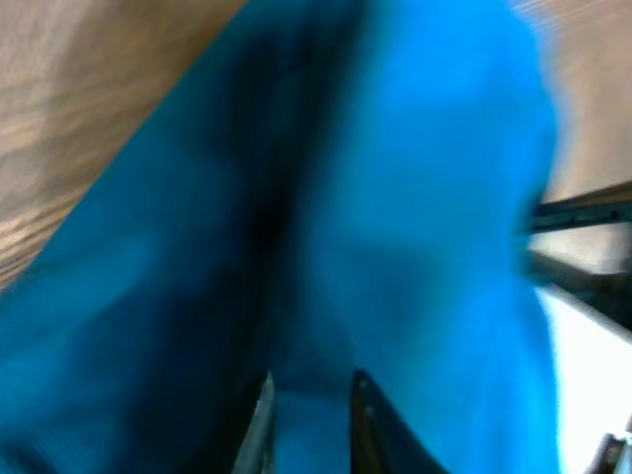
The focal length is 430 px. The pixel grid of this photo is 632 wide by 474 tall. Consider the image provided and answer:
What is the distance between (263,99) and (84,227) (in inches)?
2.61

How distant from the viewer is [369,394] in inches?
3.08

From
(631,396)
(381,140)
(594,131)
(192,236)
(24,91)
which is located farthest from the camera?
(631,396)

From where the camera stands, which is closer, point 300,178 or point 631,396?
point 300,178

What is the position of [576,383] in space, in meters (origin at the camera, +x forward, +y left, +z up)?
(0.384, -0.236, -0.133)

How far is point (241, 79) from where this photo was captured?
0.13 metres

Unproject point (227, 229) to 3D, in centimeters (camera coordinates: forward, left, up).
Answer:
(13.3, 2.8, 0.2)

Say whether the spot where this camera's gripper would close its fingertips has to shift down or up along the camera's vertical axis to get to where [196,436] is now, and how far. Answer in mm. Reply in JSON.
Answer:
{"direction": "down", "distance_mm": 28}

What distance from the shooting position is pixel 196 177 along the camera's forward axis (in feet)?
0.41

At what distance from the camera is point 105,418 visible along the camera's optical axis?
114 millimetres

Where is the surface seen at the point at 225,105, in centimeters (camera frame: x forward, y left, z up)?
(13.0, 2.8, 4.0)

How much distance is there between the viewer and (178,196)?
0.405 ft

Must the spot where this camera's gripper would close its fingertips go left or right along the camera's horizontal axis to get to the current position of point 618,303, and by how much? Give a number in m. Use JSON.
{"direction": "right", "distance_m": 0.125}

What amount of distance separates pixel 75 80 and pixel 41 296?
0.06 meters

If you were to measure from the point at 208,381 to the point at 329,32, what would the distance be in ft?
0.40

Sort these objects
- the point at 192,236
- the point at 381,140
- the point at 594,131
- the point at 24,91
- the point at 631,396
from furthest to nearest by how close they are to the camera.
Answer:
the point at 631,396
the point at 594,131
the point at 381,140
the point at 192,236
the point at 24,91

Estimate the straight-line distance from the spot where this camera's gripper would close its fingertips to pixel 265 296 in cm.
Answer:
4.9

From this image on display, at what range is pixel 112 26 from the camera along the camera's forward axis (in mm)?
111

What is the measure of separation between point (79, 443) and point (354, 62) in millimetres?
143

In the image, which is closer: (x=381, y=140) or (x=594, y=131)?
(x=381, y=140)

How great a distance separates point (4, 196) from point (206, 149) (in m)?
0.05

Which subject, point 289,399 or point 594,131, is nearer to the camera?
point 289,399

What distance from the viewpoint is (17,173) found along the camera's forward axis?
0.331 ft

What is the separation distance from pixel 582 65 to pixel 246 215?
31.7 cm

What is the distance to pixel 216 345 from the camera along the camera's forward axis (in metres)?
0.13

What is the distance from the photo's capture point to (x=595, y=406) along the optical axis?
0.43 metres

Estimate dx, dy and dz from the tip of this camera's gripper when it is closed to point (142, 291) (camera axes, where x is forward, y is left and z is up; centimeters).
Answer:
(2.4, 4.7, 1.9)
